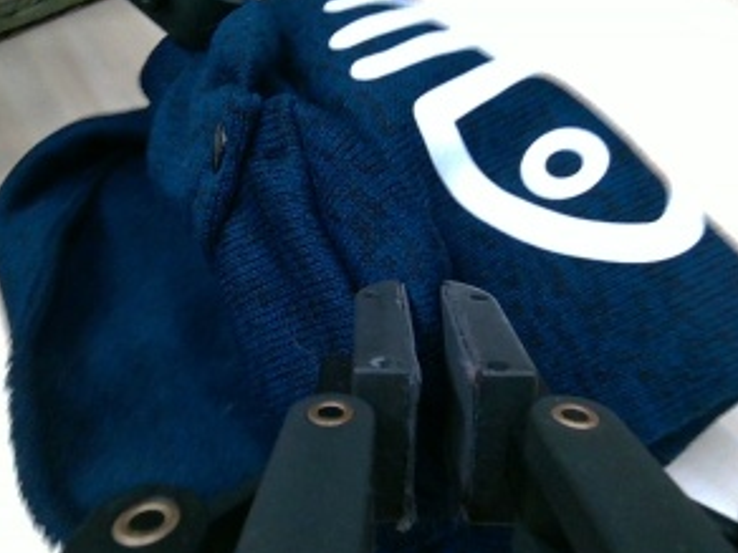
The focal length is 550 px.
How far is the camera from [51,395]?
0.148 m

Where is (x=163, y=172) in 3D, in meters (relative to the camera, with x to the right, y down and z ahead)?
(-0.049, -0.024, 0.130)

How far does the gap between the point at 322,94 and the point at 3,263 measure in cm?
12.5

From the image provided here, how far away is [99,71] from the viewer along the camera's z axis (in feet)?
0.839

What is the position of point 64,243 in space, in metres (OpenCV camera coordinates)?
(-0.096, -0.010, 0.173)

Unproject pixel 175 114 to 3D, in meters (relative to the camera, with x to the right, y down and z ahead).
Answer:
(-0.048, -0.041, 0.138)

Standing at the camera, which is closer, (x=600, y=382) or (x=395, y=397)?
(x=395, y=397)

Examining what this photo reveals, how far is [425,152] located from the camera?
0.118 metres

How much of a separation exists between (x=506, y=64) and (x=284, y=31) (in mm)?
67

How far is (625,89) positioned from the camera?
22.6 centimetres

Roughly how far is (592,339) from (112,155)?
0.173 m

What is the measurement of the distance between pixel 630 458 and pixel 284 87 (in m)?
0.124

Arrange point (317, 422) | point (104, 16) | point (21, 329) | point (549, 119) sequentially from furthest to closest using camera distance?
point (104, 16) → point (21, 329) → point (549, 119) → point (317, 422)

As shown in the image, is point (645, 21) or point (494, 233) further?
point (645, 21)

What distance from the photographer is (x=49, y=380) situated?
0.497ft

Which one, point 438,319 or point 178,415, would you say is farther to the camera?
point 178,415

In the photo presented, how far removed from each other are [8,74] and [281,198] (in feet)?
0.767

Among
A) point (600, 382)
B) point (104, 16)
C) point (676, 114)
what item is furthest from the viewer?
point (104, 16)

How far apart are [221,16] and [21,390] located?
12.2 centimetres

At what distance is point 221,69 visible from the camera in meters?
0.130

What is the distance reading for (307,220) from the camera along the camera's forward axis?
0.102m

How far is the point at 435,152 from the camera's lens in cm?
11.9

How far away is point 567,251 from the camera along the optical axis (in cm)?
10.7
